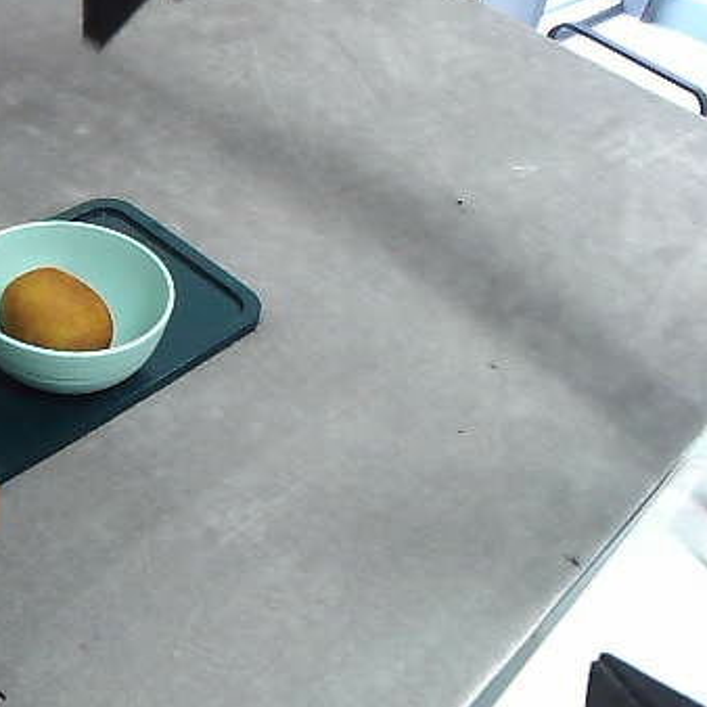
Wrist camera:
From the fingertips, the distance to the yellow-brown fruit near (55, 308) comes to 44.0 cm.
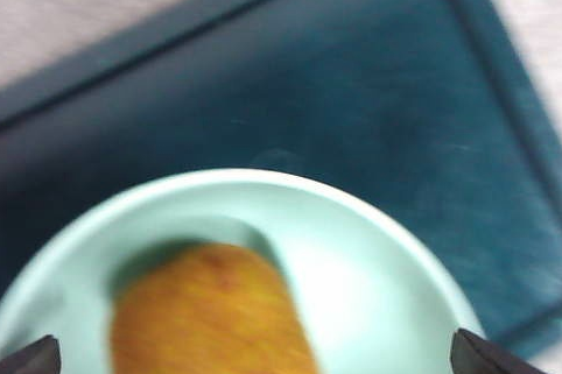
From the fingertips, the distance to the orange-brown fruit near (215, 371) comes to 1.8 cm.
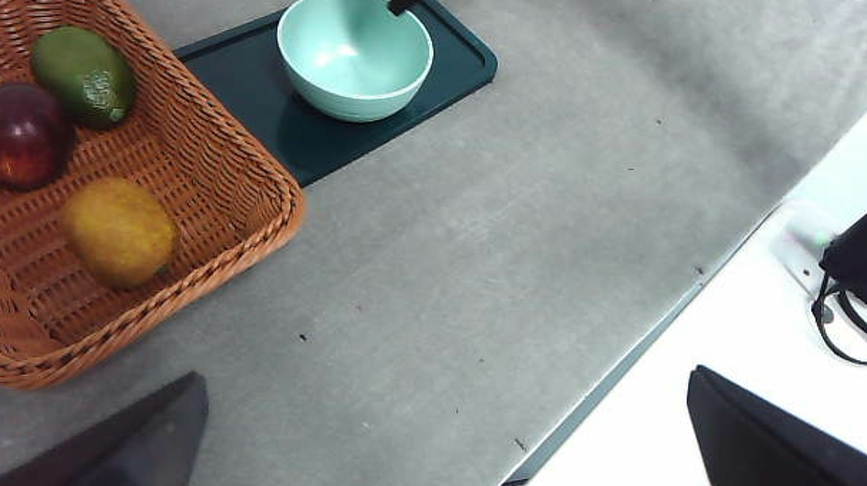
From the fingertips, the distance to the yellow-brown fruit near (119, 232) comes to 32.9 cm.
